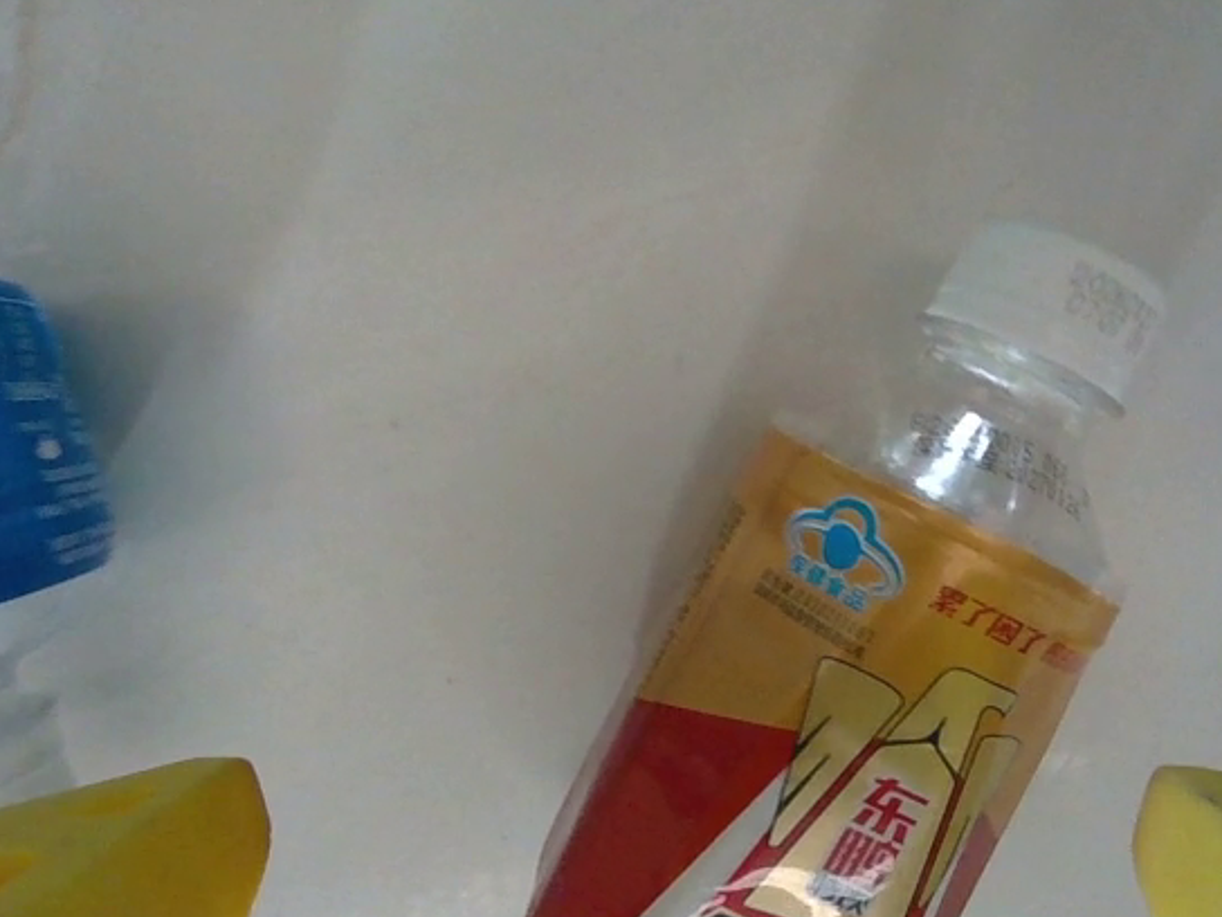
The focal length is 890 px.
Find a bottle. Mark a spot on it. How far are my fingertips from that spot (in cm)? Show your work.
Where the fingertips would meet: pixel (704, 807), depth ≈ 9.4 cm
Bottle: pixel (769, 857), depth ≈ 11.3 cm
Ahead = object depth - fingertip depth = 11.3 - 9.4 = 1.9 cm
Right of the fingertips ≈ 0.9 cm
Down from the fingertips ≈ 1.3 cm
Total distance = sqrt(ahead^2 + right^2 + down^2) = sqrt(1.9^2 + 0.9^2 + 1.3^2) = 2.5 cm
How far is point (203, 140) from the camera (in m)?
0.151
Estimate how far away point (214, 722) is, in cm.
17.0
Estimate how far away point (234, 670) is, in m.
0.168
